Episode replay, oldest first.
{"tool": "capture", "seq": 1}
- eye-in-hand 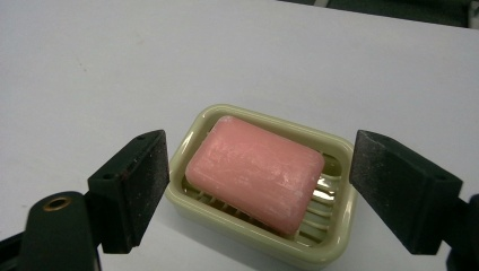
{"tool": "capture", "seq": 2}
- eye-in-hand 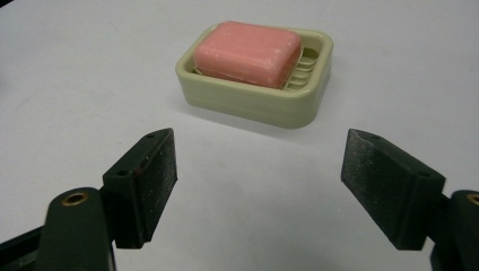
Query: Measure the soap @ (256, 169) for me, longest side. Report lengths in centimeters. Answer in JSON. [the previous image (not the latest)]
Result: {"answer_cm": 7.4}
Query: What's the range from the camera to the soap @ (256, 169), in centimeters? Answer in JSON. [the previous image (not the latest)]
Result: {"answer_cm": 14.9}
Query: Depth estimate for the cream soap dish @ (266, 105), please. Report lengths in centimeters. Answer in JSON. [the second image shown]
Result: {"answer_cm": 18.3}
